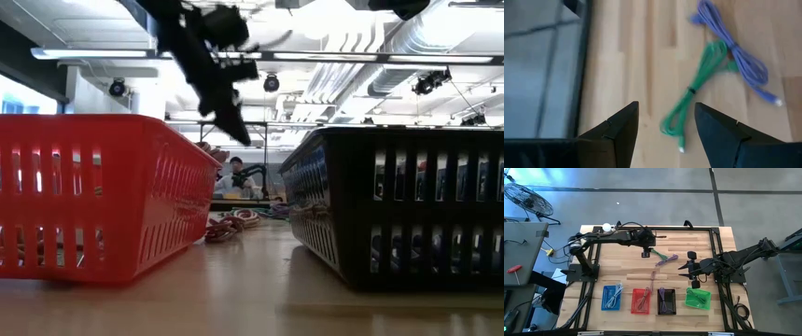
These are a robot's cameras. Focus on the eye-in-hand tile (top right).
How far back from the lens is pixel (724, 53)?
227 mm
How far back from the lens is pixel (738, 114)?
209 mm
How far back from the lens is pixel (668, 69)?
263 mm
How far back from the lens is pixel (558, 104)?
371 mm
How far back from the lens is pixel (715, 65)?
230 mm
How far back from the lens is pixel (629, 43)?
306 mm
